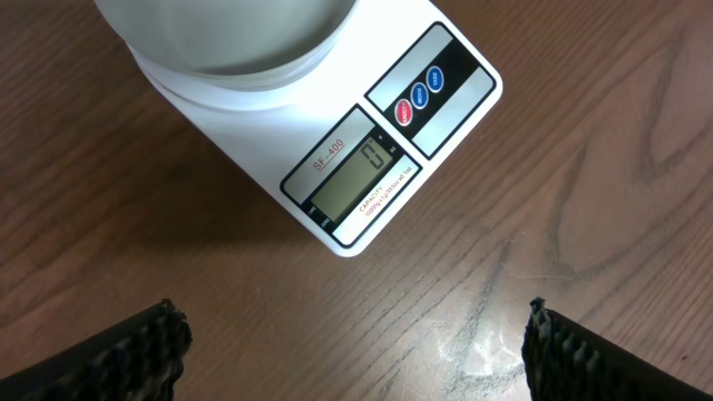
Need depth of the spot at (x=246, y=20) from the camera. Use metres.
0.193 m.

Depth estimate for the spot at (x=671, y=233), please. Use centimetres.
24.2 cm.

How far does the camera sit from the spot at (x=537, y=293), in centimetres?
23.3 cm.

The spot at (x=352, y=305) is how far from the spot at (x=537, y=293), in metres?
0.120 m.

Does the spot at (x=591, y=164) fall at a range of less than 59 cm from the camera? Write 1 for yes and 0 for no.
1

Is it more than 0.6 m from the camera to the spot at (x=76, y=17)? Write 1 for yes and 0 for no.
0

